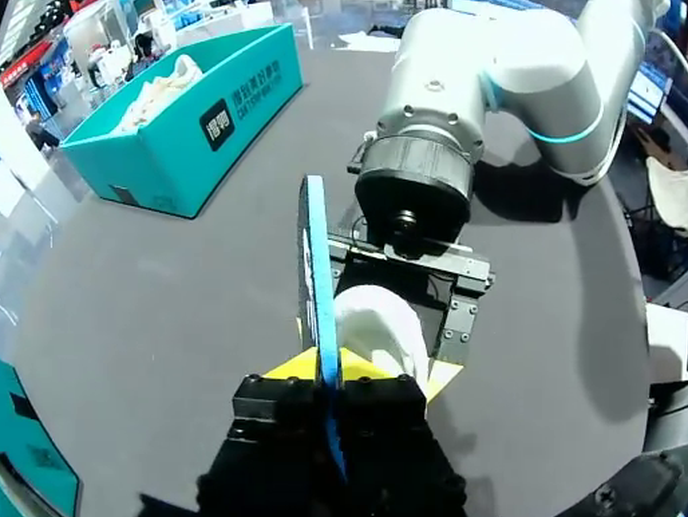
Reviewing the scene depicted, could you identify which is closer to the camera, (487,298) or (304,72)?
(487,298)

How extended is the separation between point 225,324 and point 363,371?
0.193m

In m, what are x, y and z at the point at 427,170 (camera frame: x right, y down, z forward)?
(0.042, -0.044, 0.133)

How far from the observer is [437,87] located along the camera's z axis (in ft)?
0.601

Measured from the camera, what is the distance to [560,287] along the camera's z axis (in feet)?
0.785

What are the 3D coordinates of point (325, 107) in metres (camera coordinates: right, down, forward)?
(-0.031, -0.259, 0.440)

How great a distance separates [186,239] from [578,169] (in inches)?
17.89

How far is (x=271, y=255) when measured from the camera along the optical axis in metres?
0.289

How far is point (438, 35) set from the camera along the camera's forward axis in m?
0.194

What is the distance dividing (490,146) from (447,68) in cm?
22.1

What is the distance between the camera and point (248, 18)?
10.472 ft

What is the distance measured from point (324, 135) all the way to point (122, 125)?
366 millimetres

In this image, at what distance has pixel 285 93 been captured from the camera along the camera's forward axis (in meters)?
0.443

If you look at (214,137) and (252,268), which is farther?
(214,137)

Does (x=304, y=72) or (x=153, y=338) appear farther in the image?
(x=304, y=72)

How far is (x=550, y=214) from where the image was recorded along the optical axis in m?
0.288

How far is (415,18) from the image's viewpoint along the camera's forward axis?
0.224 m

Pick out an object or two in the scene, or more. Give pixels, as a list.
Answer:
- thin blue foam insole (316,288)
